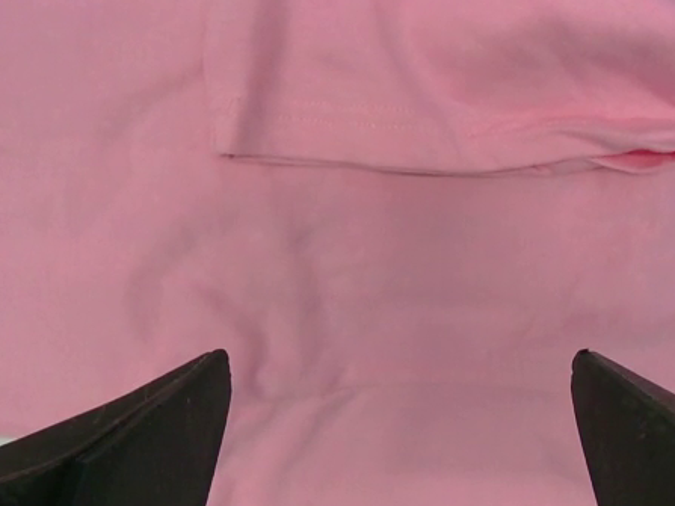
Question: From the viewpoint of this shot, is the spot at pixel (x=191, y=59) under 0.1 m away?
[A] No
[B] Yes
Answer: [A]

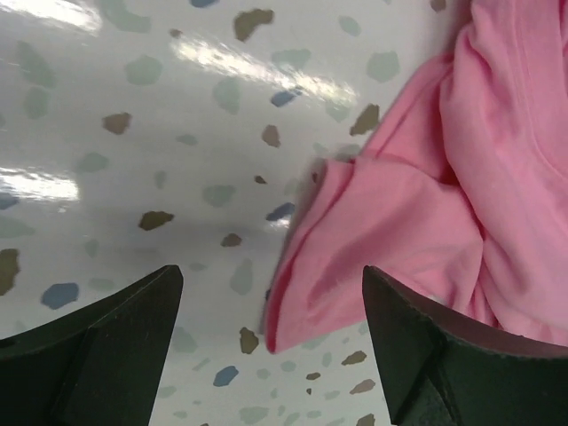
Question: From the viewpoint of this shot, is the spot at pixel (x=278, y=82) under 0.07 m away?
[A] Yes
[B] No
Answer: [B]

